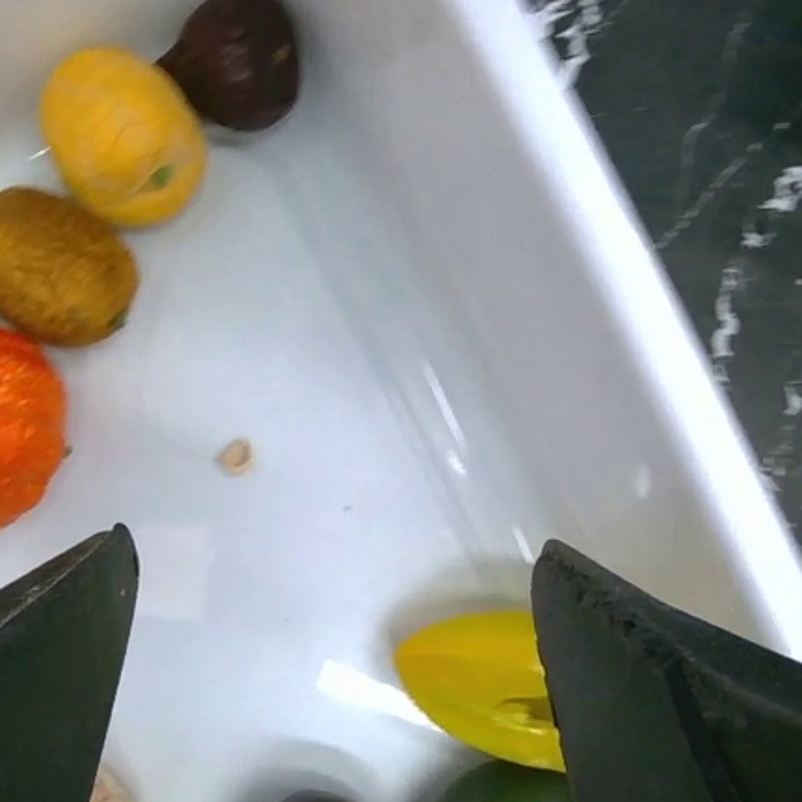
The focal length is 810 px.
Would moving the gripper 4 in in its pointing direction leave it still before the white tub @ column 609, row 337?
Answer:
no
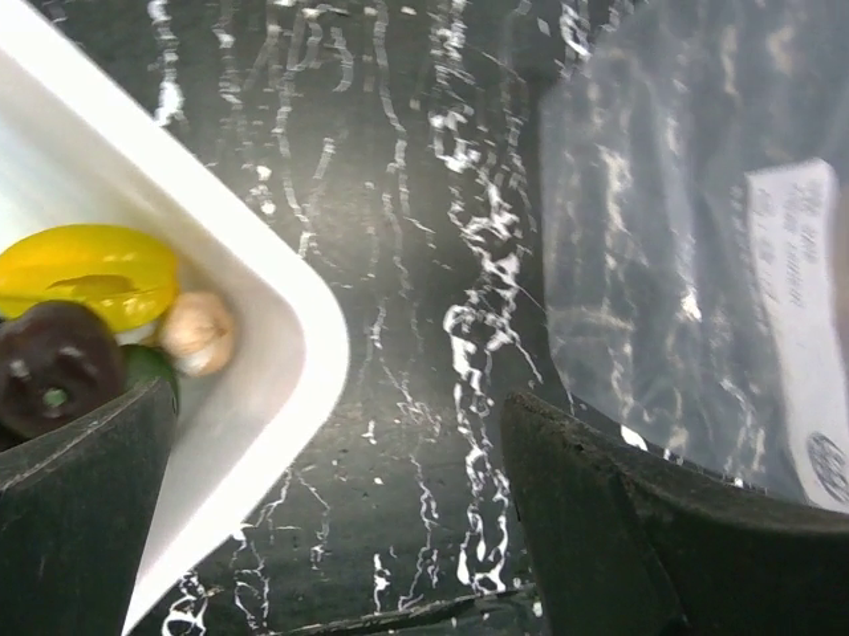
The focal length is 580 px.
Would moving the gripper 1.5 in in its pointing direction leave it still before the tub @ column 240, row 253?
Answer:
yes
